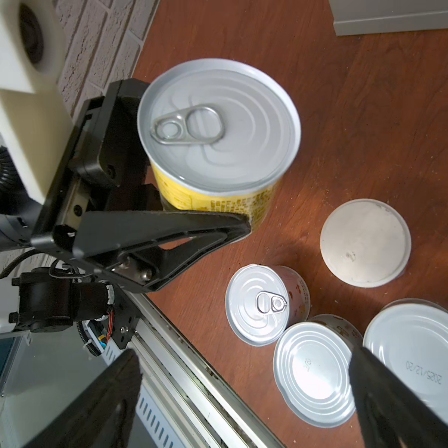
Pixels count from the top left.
For the jaws to point directly at the white-lidded yellow can @ (217, 117), the camera frame direction is up.
In this image, the white-lidded yellow can @ (217, 117) sits on the gripper's left.
Measured from the fingertips, the lid @ (364, 232) is 14.8 centimetres away.
